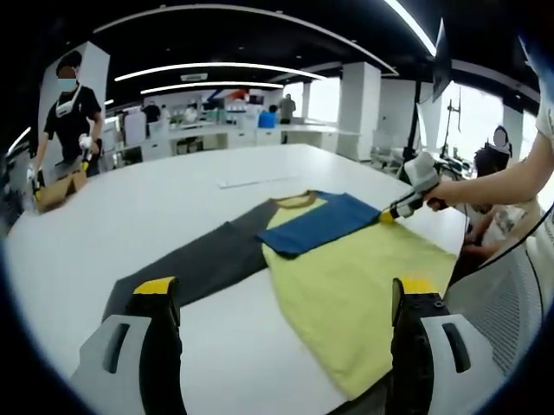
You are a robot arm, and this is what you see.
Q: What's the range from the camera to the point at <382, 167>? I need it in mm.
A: ~3017 mm
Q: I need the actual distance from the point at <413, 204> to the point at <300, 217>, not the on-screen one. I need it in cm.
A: ~25.5 cm
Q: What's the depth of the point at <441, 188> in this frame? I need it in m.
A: ~0.279 m
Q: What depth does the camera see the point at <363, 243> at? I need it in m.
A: ~0.343 m
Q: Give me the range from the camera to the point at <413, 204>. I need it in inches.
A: ~12.9 in
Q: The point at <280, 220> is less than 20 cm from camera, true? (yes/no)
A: no
